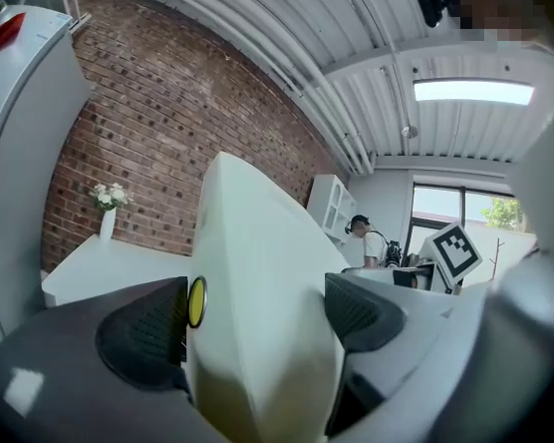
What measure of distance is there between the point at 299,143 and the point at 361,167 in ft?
4.55

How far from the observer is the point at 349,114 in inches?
67.72

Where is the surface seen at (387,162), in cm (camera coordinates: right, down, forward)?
(200.8, -102.0, 228.7)

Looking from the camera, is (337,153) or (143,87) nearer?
(143,87)

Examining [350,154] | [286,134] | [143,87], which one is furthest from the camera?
[350,154]

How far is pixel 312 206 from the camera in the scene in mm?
1734

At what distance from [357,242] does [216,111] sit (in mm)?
2456

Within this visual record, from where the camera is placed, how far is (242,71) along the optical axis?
936 millimetres

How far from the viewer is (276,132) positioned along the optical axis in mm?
1335

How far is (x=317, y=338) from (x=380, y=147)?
306.6 cm

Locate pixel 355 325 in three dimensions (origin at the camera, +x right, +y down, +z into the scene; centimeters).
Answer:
(4.0, 5.3, 6.6)

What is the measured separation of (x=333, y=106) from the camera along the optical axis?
1429mm

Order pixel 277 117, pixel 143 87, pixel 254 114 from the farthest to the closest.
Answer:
pixel 277 117
pixel 254 114
pixel 143 87

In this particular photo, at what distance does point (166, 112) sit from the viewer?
673 mm

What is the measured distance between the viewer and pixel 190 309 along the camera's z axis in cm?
7.3

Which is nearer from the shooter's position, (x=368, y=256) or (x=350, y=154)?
(x=368, y=256)

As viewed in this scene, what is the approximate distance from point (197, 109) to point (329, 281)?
1.24 m

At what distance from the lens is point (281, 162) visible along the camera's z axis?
4.757ft

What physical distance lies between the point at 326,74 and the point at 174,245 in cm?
208.3

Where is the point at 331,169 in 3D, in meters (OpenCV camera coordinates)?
(0.859, -0.804, 2.209)

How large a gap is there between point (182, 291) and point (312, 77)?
6.038ft

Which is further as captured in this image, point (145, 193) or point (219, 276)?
point (145, 193)

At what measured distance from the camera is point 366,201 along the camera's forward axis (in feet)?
8.07
